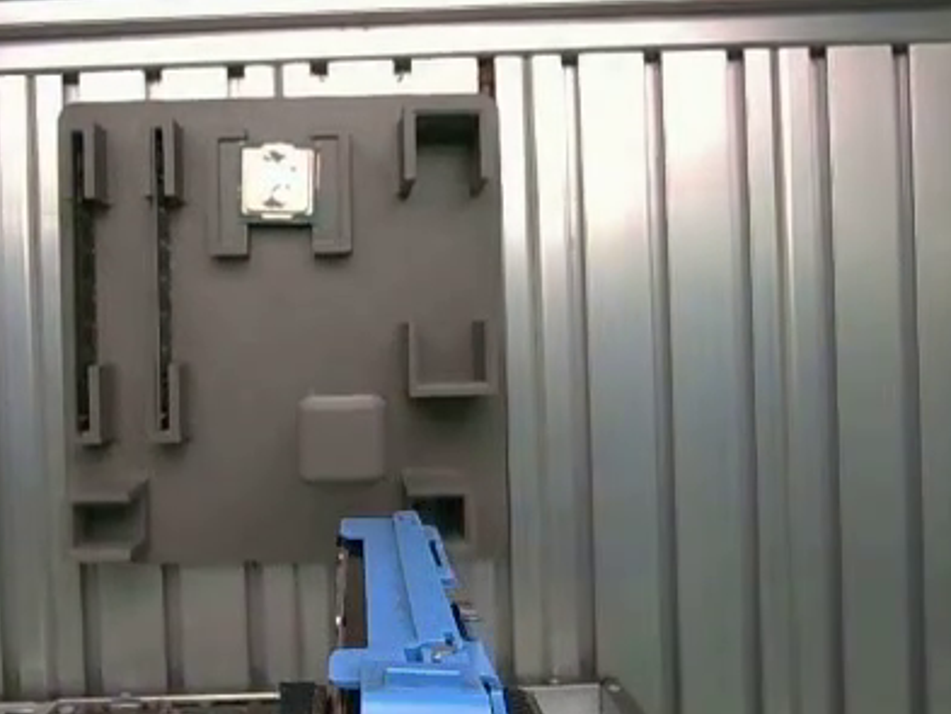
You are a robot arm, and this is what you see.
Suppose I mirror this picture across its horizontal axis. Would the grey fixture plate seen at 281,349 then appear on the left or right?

left

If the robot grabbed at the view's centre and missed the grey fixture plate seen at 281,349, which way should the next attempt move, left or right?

left

